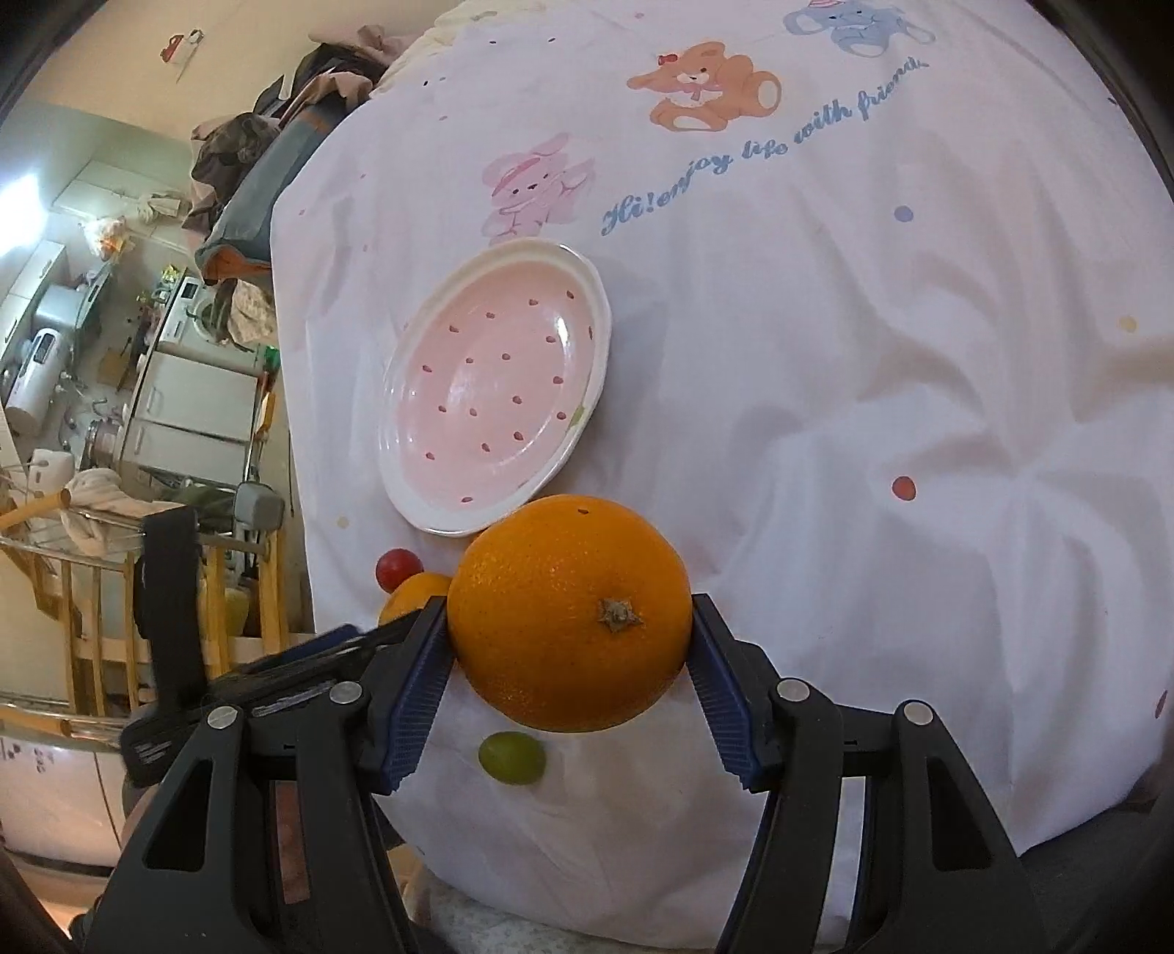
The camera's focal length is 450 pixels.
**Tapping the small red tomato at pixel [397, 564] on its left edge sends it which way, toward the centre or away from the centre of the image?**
toward the centre

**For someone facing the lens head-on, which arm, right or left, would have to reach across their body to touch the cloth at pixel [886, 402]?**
right

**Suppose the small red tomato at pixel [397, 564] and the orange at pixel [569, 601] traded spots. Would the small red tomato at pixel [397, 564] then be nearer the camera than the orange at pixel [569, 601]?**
yes

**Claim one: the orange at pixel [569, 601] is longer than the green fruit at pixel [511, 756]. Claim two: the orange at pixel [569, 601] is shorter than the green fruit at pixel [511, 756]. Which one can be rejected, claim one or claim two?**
claim two

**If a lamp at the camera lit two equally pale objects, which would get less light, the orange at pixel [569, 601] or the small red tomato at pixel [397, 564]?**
the small red tomato

